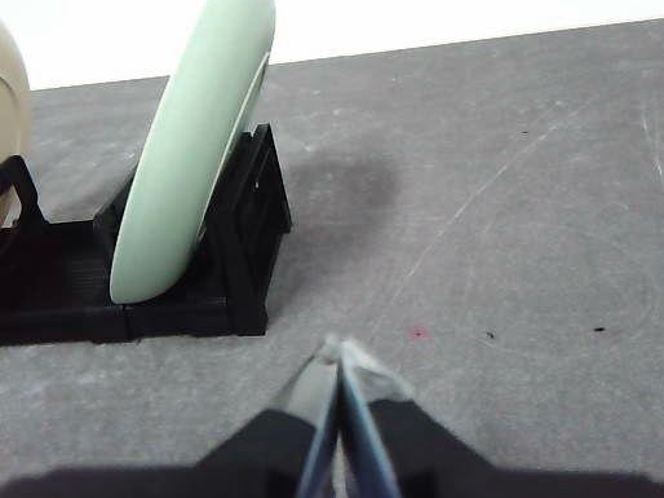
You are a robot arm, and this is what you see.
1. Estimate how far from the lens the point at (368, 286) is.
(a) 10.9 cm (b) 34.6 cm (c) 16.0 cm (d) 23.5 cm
(b) 34.6 cm
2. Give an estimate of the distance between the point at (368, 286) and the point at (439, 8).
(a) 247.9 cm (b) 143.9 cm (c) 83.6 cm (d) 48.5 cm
(d) 48.5 cm
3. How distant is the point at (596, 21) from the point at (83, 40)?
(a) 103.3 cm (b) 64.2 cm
(b) 64.2 cm
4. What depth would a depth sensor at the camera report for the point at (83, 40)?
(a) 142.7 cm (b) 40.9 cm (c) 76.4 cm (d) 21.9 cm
(c) 76.4 cm
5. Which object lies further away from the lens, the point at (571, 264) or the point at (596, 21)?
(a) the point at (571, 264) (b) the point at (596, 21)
(b) the point at (596, 21)
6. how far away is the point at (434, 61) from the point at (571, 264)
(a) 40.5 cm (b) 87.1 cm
(a) 40.5 cm
